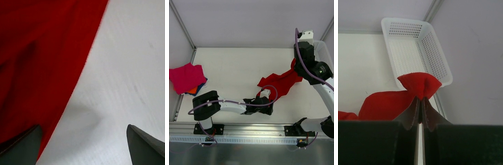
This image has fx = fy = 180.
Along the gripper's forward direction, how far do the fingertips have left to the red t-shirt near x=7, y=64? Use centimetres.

2.9 centimetres.

